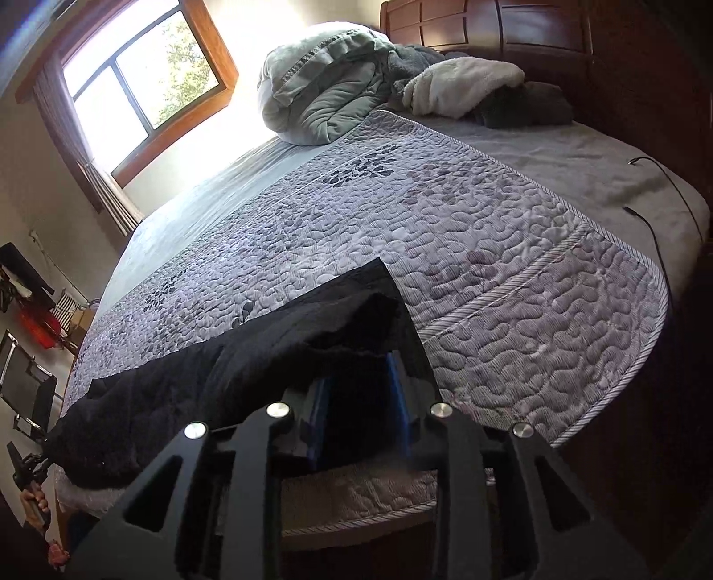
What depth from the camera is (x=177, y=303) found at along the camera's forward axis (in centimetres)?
50.8

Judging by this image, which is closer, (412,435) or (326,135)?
(412,435)

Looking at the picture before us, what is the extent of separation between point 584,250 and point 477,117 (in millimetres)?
482

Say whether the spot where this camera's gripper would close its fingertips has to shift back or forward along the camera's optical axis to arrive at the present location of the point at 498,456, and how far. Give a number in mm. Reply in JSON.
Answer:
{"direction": "back", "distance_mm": 66}

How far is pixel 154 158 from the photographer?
5.060 feet

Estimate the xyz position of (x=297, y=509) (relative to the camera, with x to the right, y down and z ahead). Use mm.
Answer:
(-58, 211, 199)

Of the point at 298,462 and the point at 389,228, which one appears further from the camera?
the point at 389,228

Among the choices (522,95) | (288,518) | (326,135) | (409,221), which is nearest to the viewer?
(288,518)

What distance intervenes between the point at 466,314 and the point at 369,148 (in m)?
0.53

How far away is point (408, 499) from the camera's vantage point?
18.3 cm

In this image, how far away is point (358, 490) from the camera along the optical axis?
0.651ft

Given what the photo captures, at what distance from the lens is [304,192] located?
59.8 centimetres

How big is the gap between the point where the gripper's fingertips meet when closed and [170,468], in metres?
0.10

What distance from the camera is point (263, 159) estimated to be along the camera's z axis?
1.05 m

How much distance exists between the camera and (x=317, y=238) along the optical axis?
0.45 meters

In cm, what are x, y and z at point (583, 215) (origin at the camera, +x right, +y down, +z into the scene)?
(30.8, -10.4, 26.8)

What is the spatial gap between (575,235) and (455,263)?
6.87 inches

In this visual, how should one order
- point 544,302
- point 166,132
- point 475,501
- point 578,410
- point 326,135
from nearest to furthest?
1. point 475,501
2. point 578,410
3. point 544,302
4. point 326,135
5. point 166,132

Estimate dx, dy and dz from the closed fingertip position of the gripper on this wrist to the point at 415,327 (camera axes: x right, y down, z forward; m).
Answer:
(0.060, 0.001, 0.152)

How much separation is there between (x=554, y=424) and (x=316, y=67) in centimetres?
106.1

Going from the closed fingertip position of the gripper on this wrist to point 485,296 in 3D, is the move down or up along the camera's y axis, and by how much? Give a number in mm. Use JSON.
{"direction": "up", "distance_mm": 32}

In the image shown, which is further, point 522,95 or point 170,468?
point 522,95

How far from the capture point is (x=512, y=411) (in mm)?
192

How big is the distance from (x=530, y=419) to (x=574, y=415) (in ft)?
0.15

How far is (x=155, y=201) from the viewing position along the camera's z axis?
1754mm

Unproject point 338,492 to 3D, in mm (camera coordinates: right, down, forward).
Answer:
(-18, 184, 201)

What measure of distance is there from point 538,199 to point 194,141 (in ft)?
7.40
